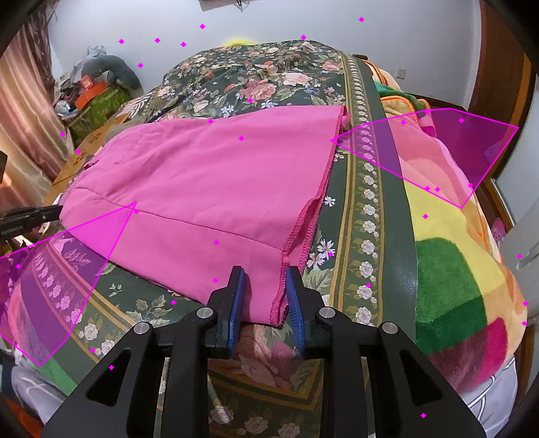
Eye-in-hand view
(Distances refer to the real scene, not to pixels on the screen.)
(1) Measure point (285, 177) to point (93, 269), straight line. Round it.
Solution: 18 cm.
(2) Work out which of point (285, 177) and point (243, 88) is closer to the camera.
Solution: Point (285, 177).
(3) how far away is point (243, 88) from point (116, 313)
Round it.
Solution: 38 cm.
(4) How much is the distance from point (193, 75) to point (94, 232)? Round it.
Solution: 67 cm.
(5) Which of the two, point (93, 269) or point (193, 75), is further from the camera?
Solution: Point (193, 75).
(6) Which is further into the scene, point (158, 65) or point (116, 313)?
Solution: Point (158, 65).
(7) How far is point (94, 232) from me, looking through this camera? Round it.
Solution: 14 cm.
